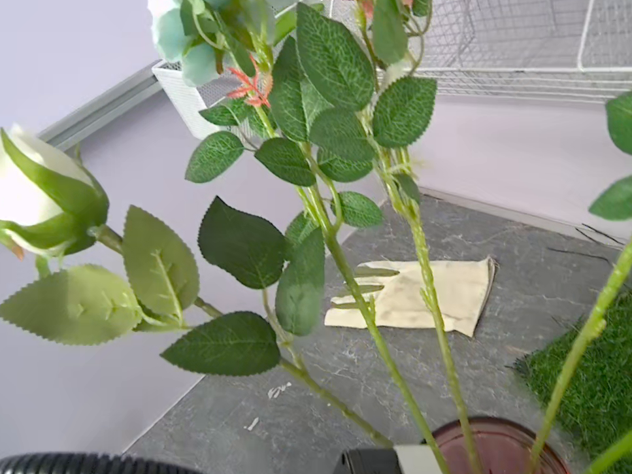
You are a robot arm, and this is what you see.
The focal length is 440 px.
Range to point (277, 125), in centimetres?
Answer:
I'd say 23.8 cm.
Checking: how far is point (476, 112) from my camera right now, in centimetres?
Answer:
Looks like 65.6 cm.
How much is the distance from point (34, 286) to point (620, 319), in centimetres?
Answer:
They're about 51.8 cm apart.
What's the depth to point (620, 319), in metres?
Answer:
Maybe 0.442 m.
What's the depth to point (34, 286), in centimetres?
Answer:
Depth: 21.0 cm.
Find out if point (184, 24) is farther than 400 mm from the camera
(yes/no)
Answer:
no
